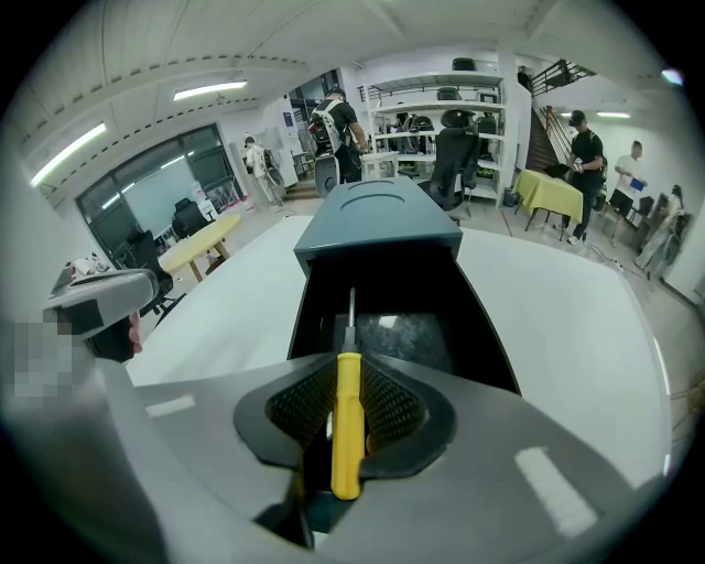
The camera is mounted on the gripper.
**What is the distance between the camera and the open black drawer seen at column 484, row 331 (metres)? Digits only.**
0.090

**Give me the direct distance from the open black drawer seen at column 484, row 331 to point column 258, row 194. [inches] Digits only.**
185.8

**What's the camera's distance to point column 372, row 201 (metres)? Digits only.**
0.207

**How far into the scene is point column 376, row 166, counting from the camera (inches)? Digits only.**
68.5

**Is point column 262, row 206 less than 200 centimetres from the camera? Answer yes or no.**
No.

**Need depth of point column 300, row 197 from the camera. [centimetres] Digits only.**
379.6

